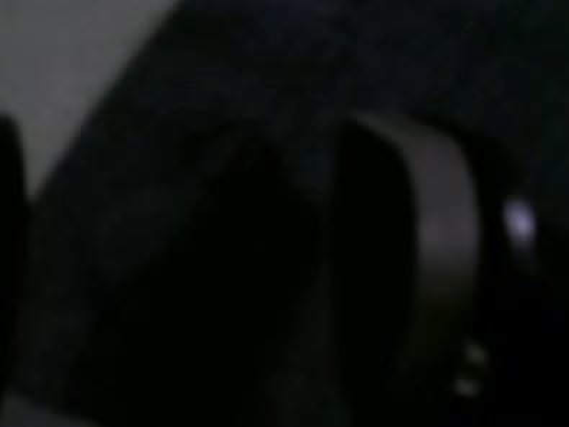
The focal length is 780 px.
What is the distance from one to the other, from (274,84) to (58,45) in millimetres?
36

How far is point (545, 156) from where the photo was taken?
0.144 metres

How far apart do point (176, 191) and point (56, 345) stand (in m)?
0.033

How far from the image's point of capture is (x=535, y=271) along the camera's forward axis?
0.076m

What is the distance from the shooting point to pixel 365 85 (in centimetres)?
13.4

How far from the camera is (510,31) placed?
13.9cm

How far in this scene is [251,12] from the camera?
0.129 m

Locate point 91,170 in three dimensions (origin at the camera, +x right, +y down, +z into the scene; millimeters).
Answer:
(-32, -7, 126)

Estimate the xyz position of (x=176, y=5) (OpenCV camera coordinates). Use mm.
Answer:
(-18, -34, 127)

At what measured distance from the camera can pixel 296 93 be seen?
0.431ft

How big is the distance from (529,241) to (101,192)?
0.236 feet

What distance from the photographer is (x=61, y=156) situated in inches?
4.93

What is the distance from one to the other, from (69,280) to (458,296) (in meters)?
0.070

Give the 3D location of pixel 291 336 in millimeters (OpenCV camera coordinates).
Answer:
(1, 21, 135)

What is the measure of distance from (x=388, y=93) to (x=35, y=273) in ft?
0.217

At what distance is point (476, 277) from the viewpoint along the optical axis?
8.1 cm

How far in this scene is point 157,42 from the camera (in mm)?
126
